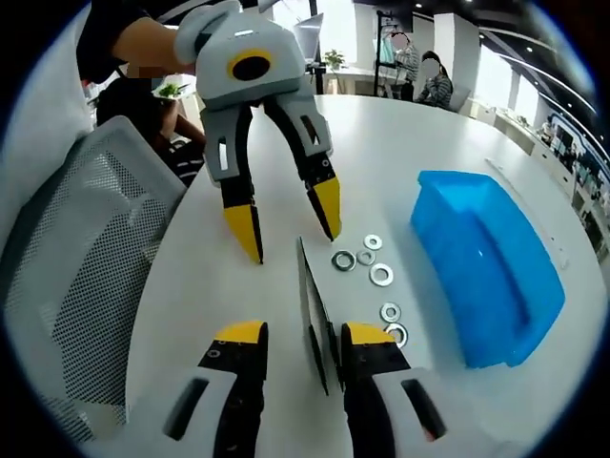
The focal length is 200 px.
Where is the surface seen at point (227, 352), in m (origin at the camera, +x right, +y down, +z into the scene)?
(-0.037, 0.057, 0.078)

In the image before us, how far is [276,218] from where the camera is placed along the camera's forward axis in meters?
0.191

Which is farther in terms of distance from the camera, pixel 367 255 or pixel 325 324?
pixel 367 255

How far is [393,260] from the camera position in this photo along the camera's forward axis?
0.154 metres

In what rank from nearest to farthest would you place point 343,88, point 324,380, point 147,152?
1. point 324,380
2. point 147,152
3. point 343,88

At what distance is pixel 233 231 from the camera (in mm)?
143

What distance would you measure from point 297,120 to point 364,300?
0.141m

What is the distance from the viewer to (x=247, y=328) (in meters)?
0.101

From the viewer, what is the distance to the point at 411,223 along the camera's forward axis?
0.586ft

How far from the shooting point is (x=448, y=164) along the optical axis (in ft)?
0.850

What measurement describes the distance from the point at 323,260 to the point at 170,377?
15.4 centimetres

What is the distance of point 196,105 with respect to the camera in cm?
276.9

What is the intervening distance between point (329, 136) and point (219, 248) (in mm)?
133

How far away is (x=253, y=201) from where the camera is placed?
0.150 meters

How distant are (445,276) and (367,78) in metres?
2.245

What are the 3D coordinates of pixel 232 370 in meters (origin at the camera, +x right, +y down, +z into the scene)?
(-0.031, 0.058, 0.066)

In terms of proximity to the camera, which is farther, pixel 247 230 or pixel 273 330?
pixel 247 230

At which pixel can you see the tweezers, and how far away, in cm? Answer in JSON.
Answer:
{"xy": [314, 316], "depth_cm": 12.8}
